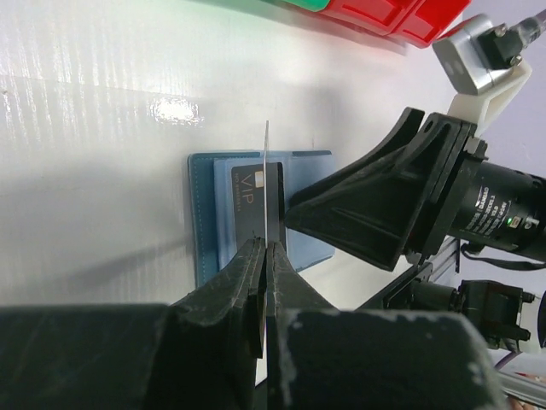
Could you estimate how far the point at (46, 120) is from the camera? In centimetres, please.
14.4

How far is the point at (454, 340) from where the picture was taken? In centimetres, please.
3.2

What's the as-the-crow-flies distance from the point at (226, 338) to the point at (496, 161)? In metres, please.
0.775

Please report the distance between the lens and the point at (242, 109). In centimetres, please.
23.1

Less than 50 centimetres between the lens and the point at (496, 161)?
No

